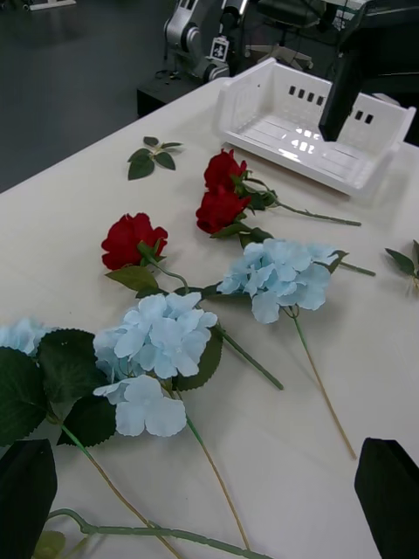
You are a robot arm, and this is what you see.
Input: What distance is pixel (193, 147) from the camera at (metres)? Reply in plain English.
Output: Pixel (193, 147) lies at roughly 0.749 m from the camera.
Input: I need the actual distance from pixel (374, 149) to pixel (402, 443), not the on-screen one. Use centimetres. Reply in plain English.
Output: As the crow flies, pixel (374, 149) to pixel (402, 443) is 67.2 cm.
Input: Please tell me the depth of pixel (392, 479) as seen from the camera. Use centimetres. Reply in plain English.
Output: From where the picture was taken, pixel (392, 479) is about 8.9 cm away.
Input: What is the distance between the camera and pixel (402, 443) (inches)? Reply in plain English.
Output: In this image, the depth of pixel (402, 443) is roughly 15.4 in.
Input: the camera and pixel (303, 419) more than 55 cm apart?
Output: No
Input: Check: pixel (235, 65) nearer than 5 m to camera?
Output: Yes
